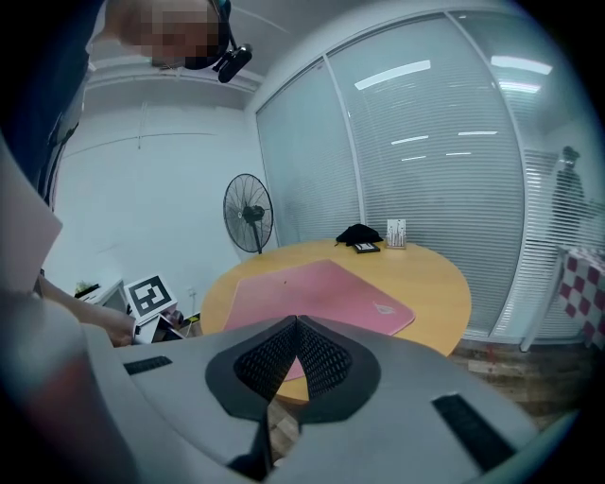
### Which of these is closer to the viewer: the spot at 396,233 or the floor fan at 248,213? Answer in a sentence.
In the depth comparison of the spot at 396,233 and the floor fan at 248,213, the closer one is the spot at 396,233.

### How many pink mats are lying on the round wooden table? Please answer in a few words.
One pink mat.

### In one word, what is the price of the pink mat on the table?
Unknown

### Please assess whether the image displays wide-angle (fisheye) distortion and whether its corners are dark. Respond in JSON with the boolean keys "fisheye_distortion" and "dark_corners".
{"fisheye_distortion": true, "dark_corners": true}

